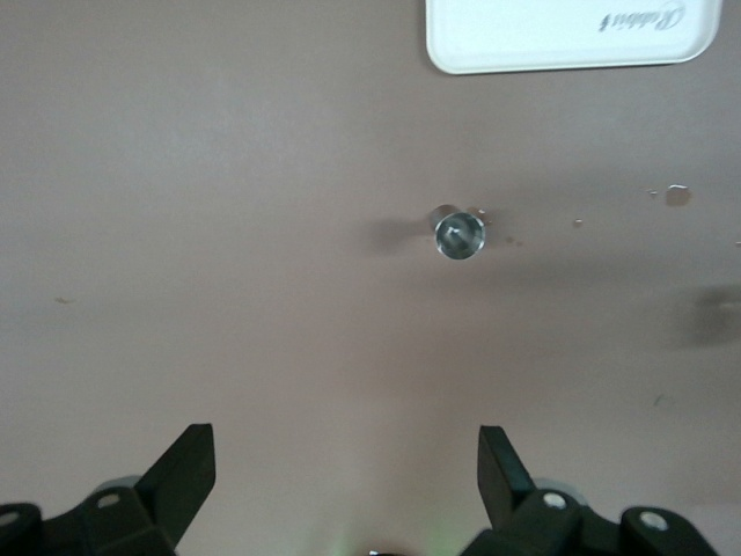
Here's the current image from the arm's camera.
> Find the depth of the small metal measuring cup located at <460, 232>.
17.8 in
> In the wrist cam view, is the small metal measuring cup located at <460, 232> up or down from where the gripper points, and by how much?
Up by 3.4 in
> Lateral offset, tool tip to the small metal measuring cup located at <460, 232>?
Right by 3.8 in
